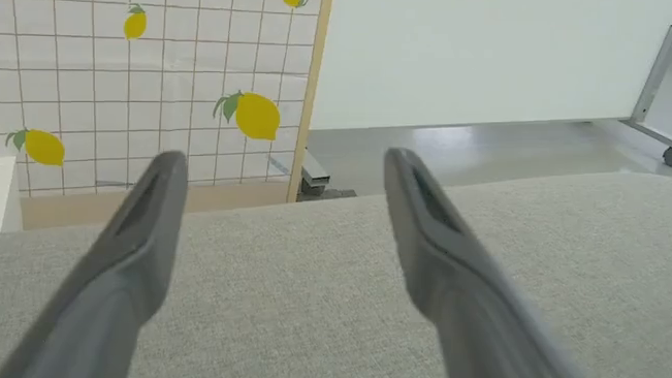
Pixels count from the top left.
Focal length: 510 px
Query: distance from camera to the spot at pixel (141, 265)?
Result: 3 inches
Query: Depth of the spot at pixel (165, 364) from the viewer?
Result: 9 inches
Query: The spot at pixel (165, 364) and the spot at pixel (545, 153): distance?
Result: 53 inches
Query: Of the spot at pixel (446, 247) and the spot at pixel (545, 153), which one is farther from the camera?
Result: the spot at pixel (545, 153)
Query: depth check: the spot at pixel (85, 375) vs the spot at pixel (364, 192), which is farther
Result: the spot at pixel (364, 192)
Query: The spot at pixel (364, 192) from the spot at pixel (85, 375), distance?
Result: 40 inches
